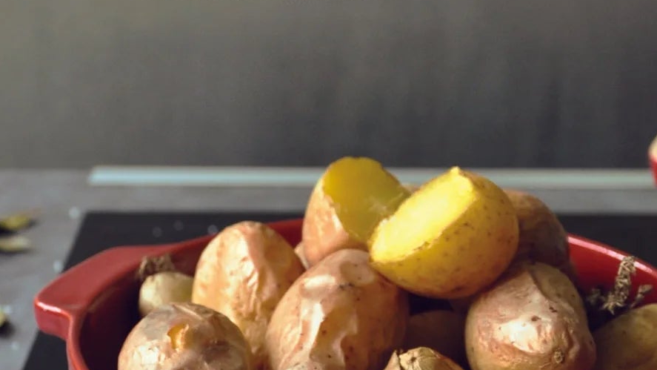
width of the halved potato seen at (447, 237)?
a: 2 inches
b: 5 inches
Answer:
a
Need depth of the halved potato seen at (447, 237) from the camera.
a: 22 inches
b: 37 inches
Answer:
b
